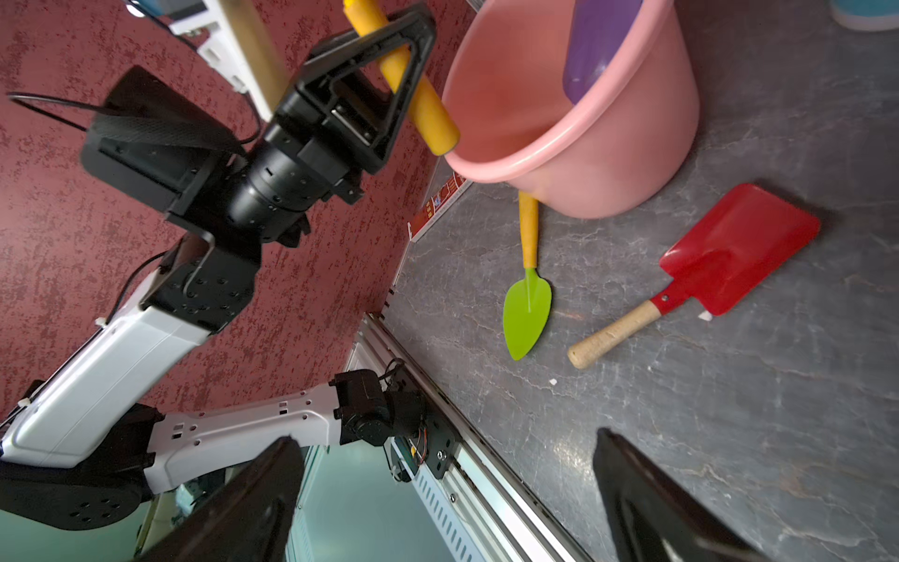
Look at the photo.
How far forward of the tool tip is the pink bucket at <607, 160>, along the tool axis? Roughly is fine. Tell me briefly.
Roughly 209 mm.
How far forward of the tool tip is the green trowel at <527, 311>, along the tool axis? Roughly is fine. Tell me briefly.
Roughly 288 mm.
How far forward of the tool tip is the red scoop at <739, 248>, along the tool axis? Roughly is fine. Tell me briefly.
Roughly 185 mm.
Which direction and how far sideways to align the fingertips with the red scoop at <739, 248>? Roughly is fine. Tell me briefly.
246 mm right, roughly.
Need the vertical delta between the gripper's pointing axis and the pink bucket at <607, 160> in gripper coordinates. Roughly is fine. Answer in a sentence.
You need 51 mm up.
If I wanted my jaws lined up with the pink bucket at <607, 160>, how far would I slide sideways? Roughly is fine. Tell me briefly.
133 mm right, approximately.
